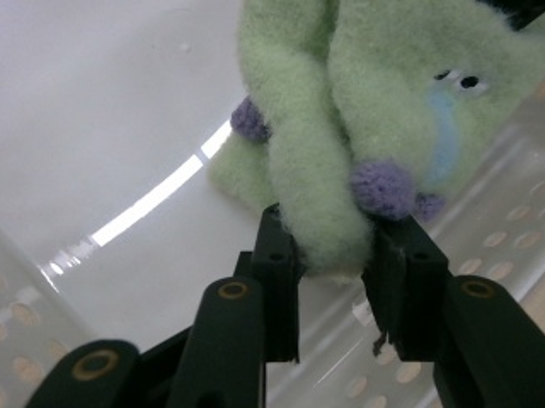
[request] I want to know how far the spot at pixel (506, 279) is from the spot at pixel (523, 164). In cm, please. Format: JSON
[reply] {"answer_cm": 5.4}
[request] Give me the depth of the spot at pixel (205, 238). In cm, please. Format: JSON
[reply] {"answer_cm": 14.7}
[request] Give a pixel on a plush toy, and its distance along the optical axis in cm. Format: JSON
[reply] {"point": [385, 77], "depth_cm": 7.8}
